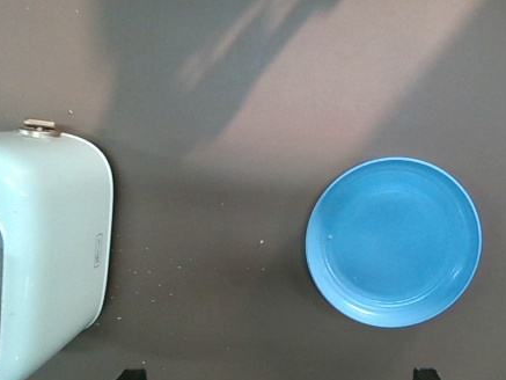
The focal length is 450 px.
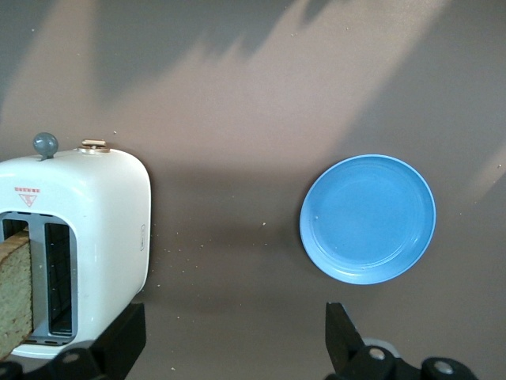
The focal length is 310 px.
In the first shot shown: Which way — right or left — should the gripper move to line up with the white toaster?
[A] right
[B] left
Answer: [B] left
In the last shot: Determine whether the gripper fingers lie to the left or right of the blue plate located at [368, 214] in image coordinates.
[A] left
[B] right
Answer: [A] left
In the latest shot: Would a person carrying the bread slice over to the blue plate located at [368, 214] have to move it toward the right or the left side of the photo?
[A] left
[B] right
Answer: [B] right
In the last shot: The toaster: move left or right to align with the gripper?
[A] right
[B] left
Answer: [A] right
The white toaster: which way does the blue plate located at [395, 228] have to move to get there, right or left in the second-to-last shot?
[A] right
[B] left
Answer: [B] left
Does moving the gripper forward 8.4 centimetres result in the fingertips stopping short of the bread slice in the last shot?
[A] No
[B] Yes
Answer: [B] Yes
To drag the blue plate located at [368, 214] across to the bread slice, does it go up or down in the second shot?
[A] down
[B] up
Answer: [A] down
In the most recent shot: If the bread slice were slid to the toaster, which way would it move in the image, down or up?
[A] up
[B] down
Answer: [A] up
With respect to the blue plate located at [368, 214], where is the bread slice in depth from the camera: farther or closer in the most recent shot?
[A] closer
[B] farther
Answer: [A] closer
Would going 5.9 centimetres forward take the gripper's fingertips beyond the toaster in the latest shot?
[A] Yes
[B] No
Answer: [B] No
